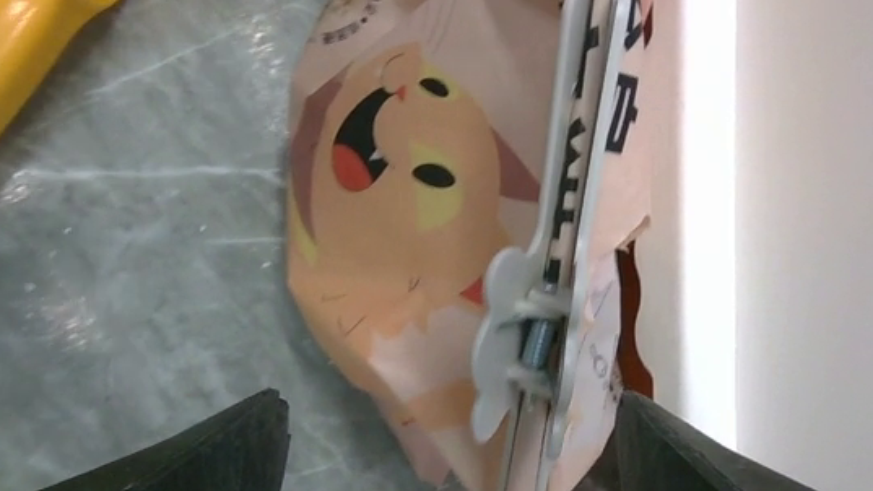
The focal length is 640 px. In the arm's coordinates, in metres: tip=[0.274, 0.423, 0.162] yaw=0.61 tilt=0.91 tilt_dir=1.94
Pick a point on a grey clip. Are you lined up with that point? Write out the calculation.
Grey clip: at (508, 286)
Where the gripper would land if lowered vertically: (413, 390)
Error right in the picture ≈ 0.009 m
Error up in the picture ≈ 0.028 m
Picture right, in the arm's axes = (cos(yaw), sin(yaw)) = (cos(0.61), sin(0.61)) = (0.820, 0.573)
Picture up, in the arm's axes = (-sin(yaw), cos(yaw)) = (-0.573, 0.820)
Move = error right · picture right + error up · picture up = 0.009 · (0.820, 0.573) + 0.028 · (-0.573, 0.820) = (-0.009, 0.028) m
Goal = tip + move = (0.274, 0.423) + (-0.009, 0.028) = (0.265, 0.451) m
Distance to move = √((-0.009)² + 0.028²) = 0.029 m
Lined up (within 0.02 m)? 0.029 ≥ 0.02, so no
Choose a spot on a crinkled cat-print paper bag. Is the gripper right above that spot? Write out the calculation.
Crinkled cat-print paper bag: at (395, 218)
Where the gripper would land if lowered vertically: (413, 390)
Error right in the picture ≈ -0.004 m
Error up in the picture ≈ 0.053 m
Picture right, in the arm's axes = (cos(yaw), sin(yaw)) = (cos(0.61), sin(0.61)) = (0.820, 0.573)
Picture up, in the arm's axes = (-sin(yaw), cos(yaw)) = (-0.573, 0.820)
Move = error right · picture right + error up · picture up = -0.004 · (0.820, 0.573) + 0.053 · (-0.573, 0.820) = (-0.034, 0.041) m
Goal = tip + move = (0.274, 0.423) + (-0.034, 0.041) = (0.240, 0.464) m
Distance to move = √((-0.034)² + 0.041²) = 0.053 m
Lined up (within 0.02 m)? 0.053 ≥ 0.02, so no
